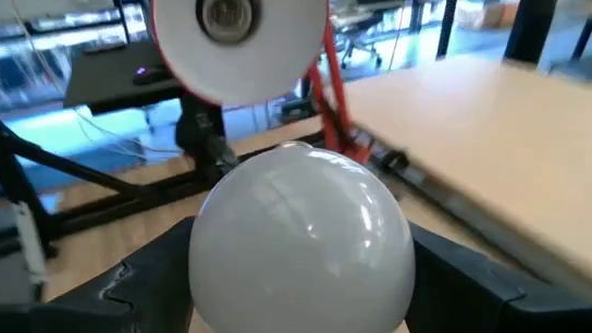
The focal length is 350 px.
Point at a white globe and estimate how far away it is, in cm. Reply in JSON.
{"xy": [301, 251], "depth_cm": 7.7}
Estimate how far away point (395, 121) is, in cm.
100.6
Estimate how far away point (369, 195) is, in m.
0.08
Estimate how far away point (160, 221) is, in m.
0.76
